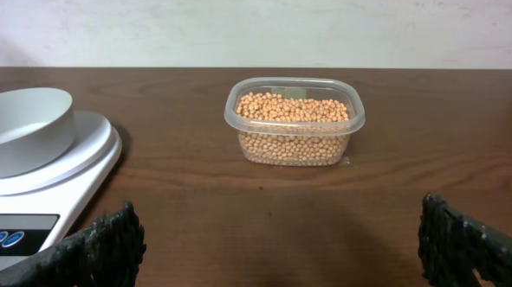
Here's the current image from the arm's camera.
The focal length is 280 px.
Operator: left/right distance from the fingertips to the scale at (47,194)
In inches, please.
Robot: About 8.9 in left.
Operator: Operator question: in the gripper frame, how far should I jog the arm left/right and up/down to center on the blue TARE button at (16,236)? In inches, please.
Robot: Move 8.8 in left and 4.4 in down.
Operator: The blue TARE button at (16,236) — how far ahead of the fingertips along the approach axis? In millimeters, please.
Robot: Something like 107 mm.
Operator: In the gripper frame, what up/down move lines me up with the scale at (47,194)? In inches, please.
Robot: The gripper should go 4.0 in down.
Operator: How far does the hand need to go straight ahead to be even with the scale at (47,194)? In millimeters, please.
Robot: About 151 mm, forward only.
